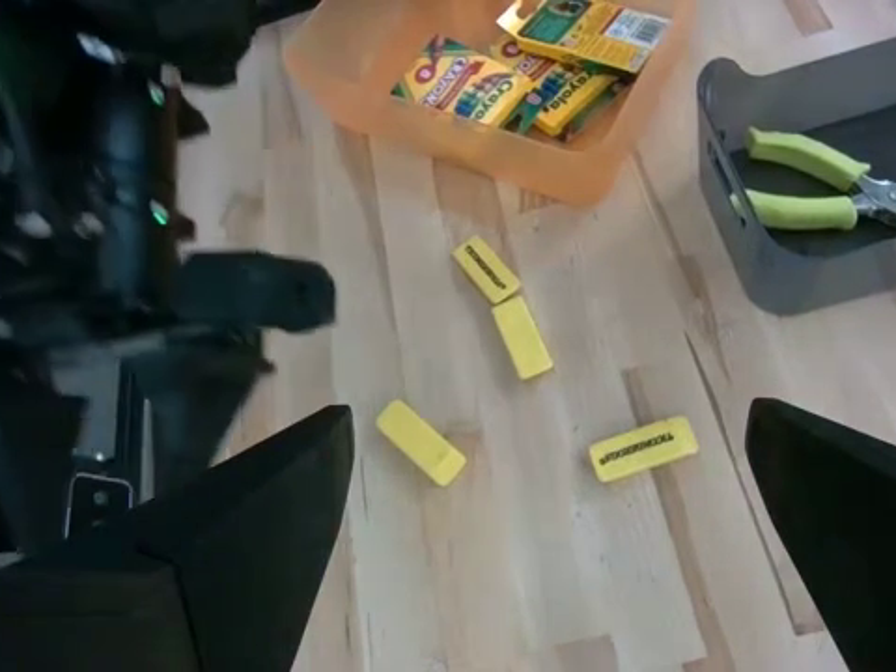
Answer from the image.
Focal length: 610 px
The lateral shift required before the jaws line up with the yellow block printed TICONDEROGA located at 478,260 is 3.0 cm left.
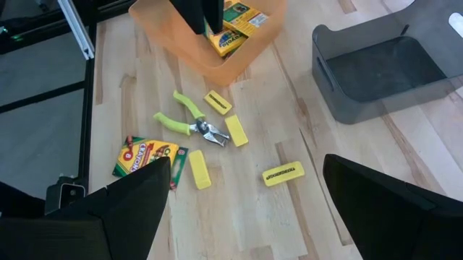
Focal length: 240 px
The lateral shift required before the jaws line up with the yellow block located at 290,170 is 7.3 cm right.
